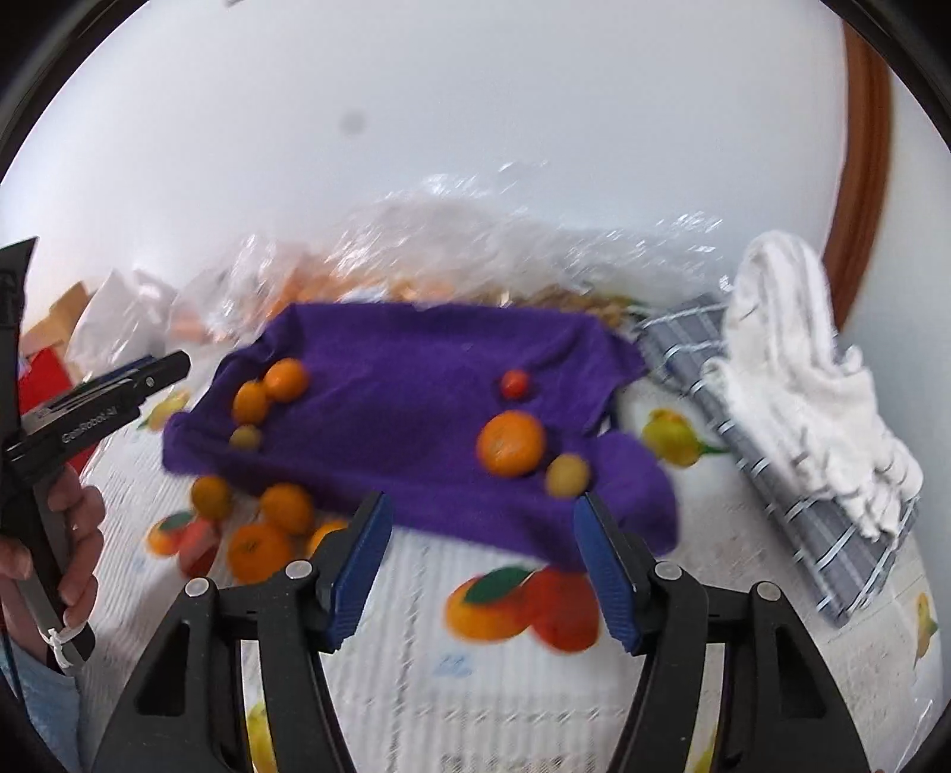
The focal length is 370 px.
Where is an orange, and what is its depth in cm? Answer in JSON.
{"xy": [510, 446], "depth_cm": 21.6}
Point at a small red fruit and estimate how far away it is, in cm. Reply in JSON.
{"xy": [513, 385], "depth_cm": 27.5}
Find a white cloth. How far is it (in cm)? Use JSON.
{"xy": [777, 385], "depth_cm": 21.1}
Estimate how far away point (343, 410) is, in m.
0.280
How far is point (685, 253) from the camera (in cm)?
25.7
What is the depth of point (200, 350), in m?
0.367
